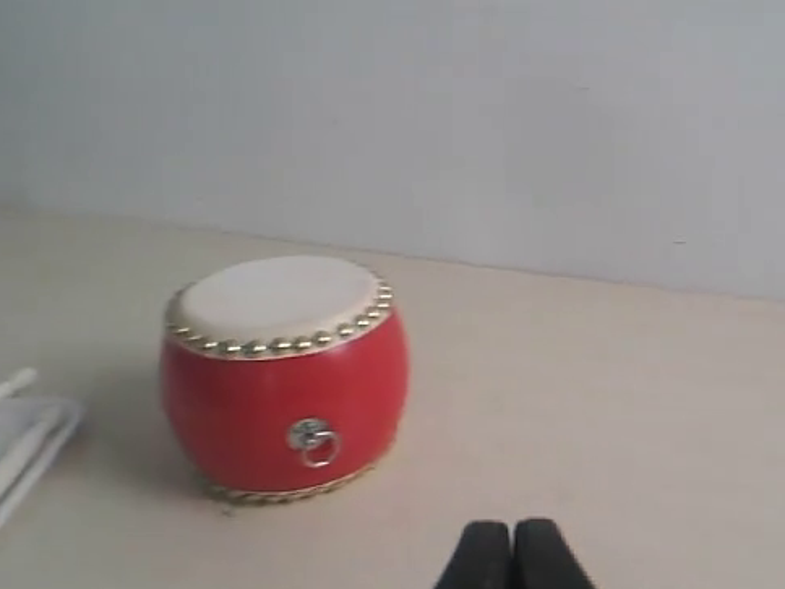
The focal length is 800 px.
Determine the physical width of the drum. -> Around 12.7 cm across.
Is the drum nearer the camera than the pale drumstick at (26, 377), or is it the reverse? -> That's the drum.
